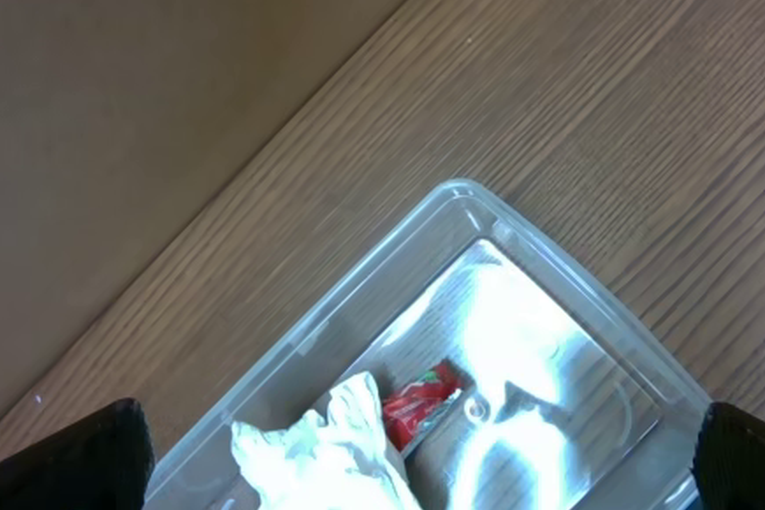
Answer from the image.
Query: Give the distance from the end effector fingertips to the napkin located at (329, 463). Use millimetres. Format: JSON
Result: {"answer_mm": 259}
Query: Under 350 mm from my fingertips to the red wrapper? Format: JSON
Result: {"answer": true}
